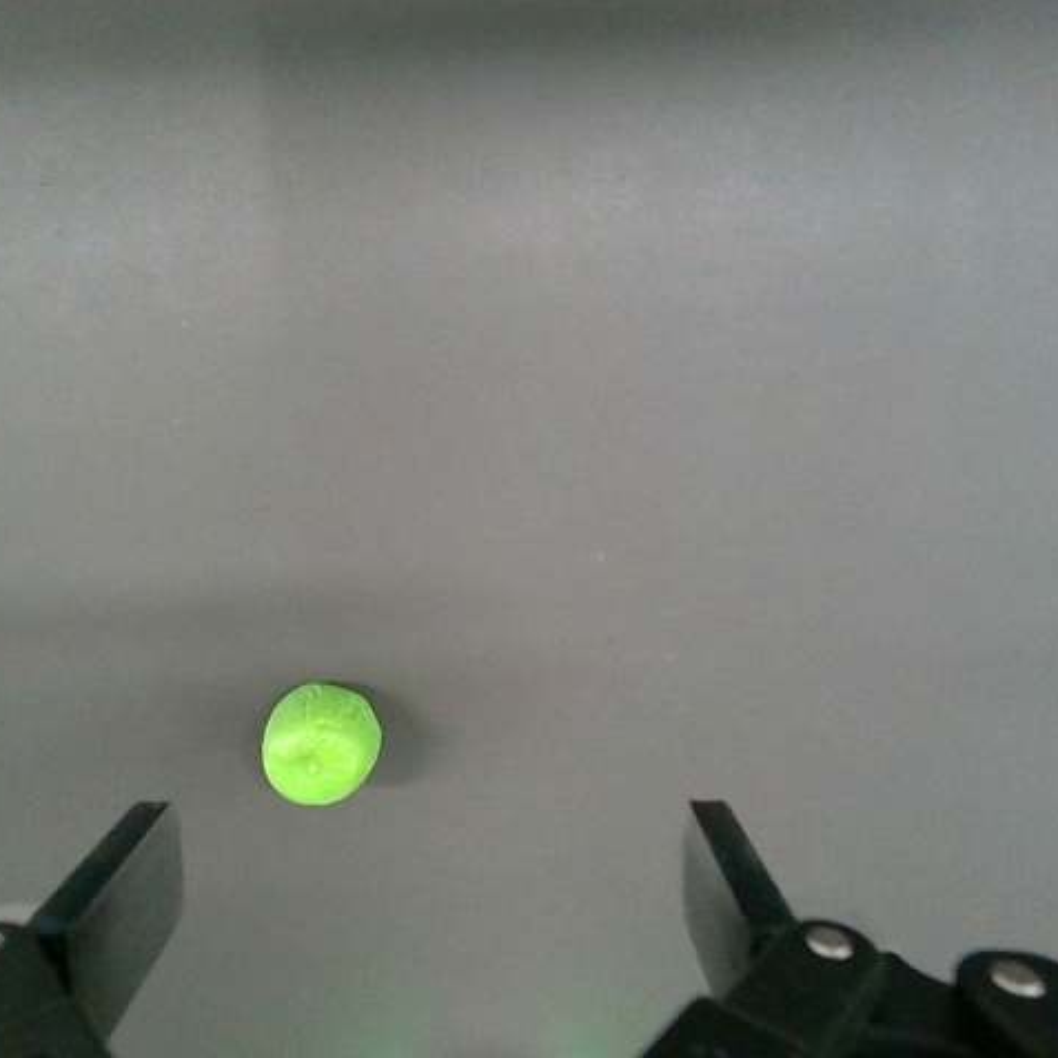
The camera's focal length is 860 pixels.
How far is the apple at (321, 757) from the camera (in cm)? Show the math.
True size ≈ 7.8 cm
Opposite edges: (321, 684), (321, 806)
Size in the image = 806 − 684 = 122 px
Depth = focal length × true size / size in the image = 860 × 7.8 / 122 = 55.0 cm
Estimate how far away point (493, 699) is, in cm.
59.6
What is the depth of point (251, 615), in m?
0.584
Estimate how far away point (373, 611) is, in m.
0.583
